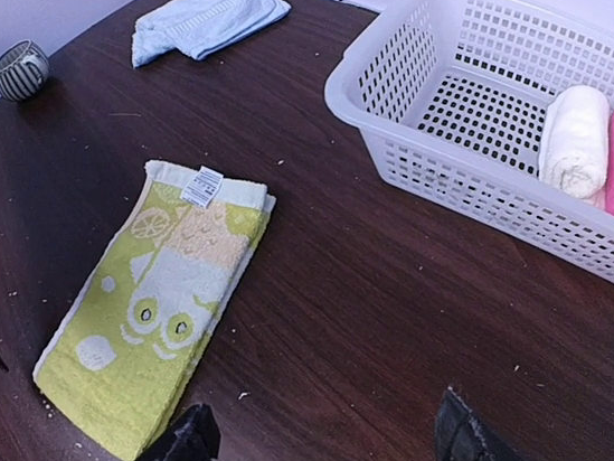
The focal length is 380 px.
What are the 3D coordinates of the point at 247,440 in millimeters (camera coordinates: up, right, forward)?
(-143, -41, 230)

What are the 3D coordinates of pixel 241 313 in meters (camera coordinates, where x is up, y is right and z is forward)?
(-0.062, -0.050, 0.278)

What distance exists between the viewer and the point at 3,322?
0.959ft

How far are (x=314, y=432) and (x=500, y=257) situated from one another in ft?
0.633

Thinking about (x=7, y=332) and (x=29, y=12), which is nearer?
(x=7, y=332)

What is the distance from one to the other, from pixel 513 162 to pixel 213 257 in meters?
0.283

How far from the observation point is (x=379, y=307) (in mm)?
269

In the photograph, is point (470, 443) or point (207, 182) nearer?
point (470, 443)

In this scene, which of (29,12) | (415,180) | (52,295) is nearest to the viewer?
(415,180)

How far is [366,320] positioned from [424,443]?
9.7 centimetres

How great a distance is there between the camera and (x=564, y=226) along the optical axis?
0.698 feet

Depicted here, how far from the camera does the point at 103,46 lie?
0.537m

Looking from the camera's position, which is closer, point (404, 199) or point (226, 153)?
point (404, 199)

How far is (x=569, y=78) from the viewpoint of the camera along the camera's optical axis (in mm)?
317

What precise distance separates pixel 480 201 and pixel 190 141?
28.6 centimetres

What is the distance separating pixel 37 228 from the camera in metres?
0.346

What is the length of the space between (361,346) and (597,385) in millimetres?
189

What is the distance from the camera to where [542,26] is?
301mm

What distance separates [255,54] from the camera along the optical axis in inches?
17.65

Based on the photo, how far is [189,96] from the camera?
0.419 m

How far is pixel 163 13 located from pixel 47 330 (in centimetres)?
46.8

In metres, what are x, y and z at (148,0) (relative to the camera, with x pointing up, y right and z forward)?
(0.453, -0.321, 0.614)

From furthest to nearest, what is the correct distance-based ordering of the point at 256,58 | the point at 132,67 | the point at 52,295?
1. the point at 132,67
2. the point at 256,58
3. the point at 52,295
